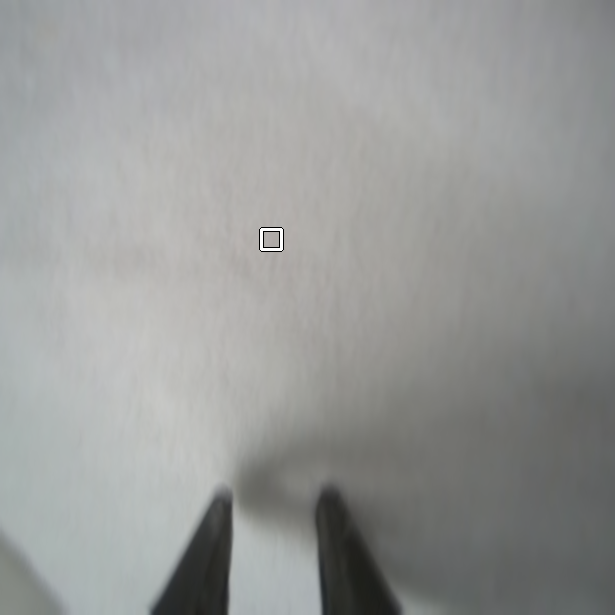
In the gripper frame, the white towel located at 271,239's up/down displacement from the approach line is 0.07 meters up.
